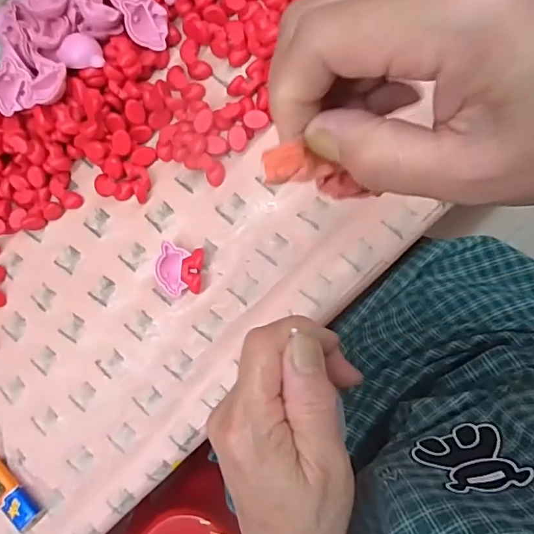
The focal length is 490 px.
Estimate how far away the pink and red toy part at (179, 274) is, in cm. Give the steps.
Edge pixels: (171, 243), (171, 299)
Real size: about 4.0 cm
Size in the image = 299 - 243 = 56 px
Distance = focal length * real size / size in the image = 490 * 4.0 / 56 = 35.0 cm
